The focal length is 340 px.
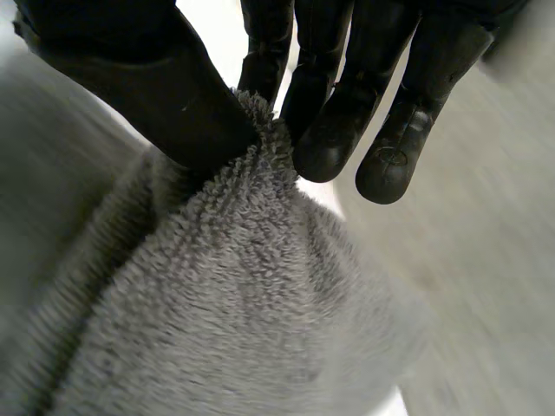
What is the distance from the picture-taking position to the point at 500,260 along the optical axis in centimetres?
55.3

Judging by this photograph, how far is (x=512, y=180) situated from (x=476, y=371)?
317 mm

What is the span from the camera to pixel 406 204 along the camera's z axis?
64.8cm

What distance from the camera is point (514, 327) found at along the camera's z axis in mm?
525

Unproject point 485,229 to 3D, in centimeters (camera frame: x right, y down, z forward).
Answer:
(35.6, 4.1, 57.3)

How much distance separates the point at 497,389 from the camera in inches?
20.48

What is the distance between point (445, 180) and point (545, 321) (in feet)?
0.868

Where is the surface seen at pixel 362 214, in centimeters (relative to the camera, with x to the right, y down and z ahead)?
(17.6, 1.9, 68.9)

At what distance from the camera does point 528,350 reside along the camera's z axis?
1.678ft

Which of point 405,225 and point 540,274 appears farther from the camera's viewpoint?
point 405,225

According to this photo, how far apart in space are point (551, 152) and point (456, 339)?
34.1cm

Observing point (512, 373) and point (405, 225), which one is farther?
point (405, 225)

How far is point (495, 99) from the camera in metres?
0.608

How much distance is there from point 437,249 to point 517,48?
1.279 ft

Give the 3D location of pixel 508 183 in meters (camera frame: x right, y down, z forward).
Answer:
(0.394, -0.037, 0.570)

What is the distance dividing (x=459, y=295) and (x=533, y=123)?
31.5 centimetres

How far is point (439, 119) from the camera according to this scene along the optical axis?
651mm

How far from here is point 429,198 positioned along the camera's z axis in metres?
0.629

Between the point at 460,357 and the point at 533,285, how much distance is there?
16.0 centimetres

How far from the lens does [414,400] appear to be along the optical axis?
0.572 m
